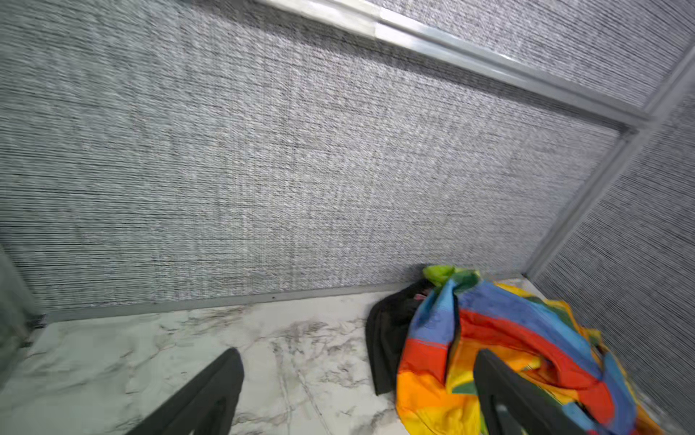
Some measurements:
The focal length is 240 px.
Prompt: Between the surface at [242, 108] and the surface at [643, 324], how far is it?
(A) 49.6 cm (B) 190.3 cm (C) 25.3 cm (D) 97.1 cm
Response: (D) 97.1 cm

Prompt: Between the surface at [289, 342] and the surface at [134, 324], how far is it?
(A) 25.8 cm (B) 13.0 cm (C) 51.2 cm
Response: (A) 25.8 cm

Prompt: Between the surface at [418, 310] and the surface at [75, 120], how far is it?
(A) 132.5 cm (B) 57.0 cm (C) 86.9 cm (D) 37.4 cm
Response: (B) 57.0 cm

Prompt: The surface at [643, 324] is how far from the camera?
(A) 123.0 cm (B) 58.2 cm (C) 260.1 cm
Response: (B) 58.2 cm

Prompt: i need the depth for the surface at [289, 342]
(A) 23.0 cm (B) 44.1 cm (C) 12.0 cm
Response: (B) 44.1 cm

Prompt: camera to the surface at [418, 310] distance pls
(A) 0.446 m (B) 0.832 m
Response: (A) 0.446 m

